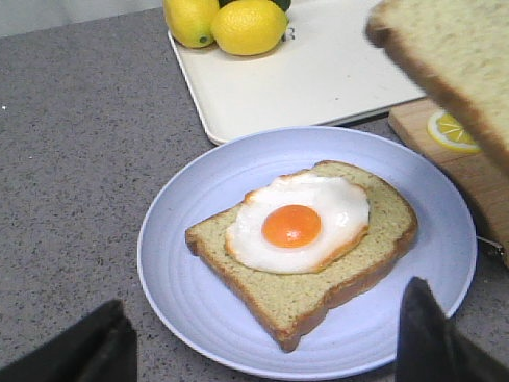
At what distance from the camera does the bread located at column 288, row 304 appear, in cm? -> 31.1 centimeters from the camera.
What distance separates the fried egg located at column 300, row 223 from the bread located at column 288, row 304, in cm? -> It comes to 5.7 centimeters.
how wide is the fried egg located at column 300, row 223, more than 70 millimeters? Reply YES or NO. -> YES
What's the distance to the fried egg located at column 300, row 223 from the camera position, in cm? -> 33.8 centimeters.
